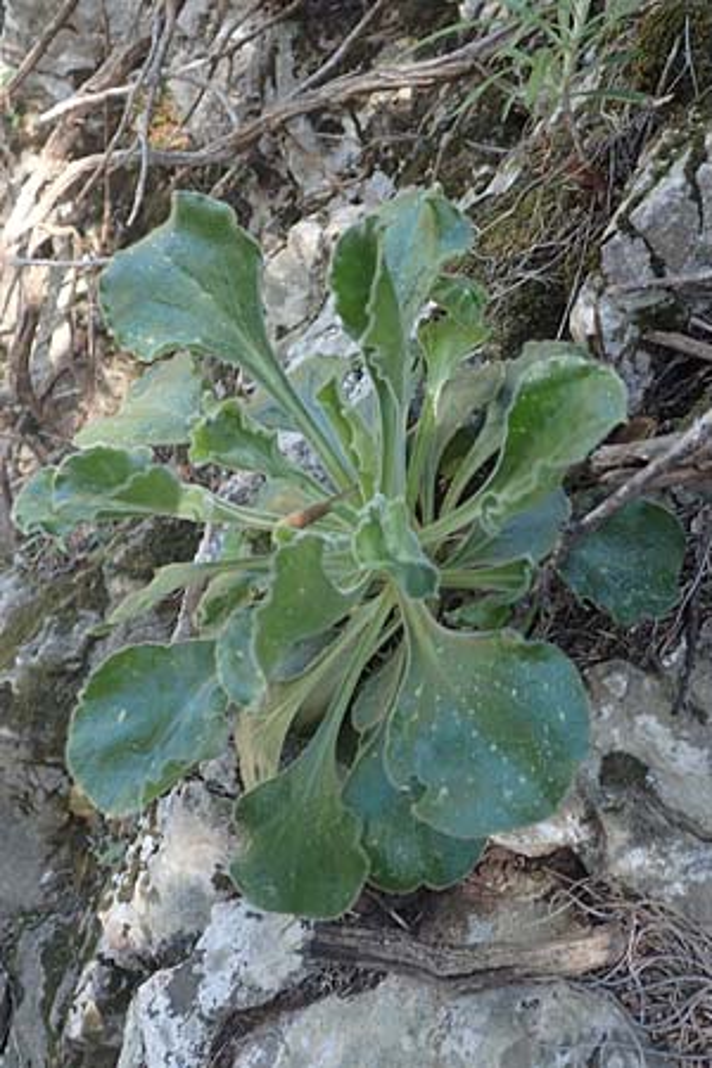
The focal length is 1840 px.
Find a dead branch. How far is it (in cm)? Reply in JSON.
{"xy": [468, 957], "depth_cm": 74.8}
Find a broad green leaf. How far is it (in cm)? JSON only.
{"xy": [202, 302], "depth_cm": 74.9}
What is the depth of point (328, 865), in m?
0.705
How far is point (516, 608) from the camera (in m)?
0.738
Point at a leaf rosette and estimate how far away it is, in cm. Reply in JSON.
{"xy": [350, 561], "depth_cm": 70.5}
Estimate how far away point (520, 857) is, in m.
0.768
